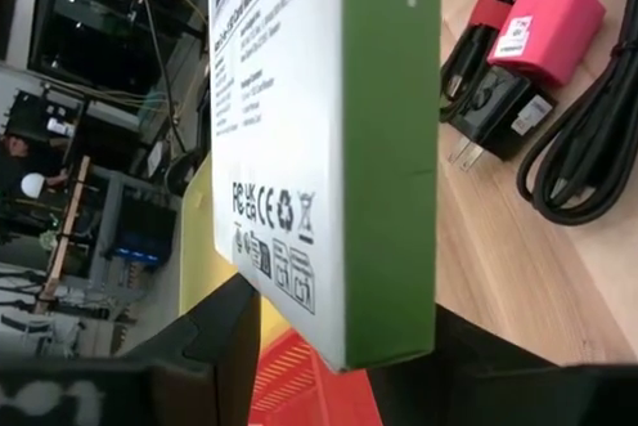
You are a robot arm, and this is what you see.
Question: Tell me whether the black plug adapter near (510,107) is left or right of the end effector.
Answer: Right

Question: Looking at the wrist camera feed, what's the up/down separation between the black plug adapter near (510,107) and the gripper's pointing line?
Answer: 3.3 cm up

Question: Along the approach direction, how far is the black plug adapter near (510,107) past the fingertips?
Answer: Approximately 11.6 cm

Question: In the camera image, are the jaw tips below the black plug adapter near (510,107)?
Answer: Yes

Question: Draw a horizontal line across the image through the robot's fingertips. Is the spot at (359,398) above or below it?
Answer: Below

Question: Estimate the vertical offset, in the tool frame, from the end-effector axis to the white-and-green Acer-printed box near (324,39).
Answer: 5.8 cm up

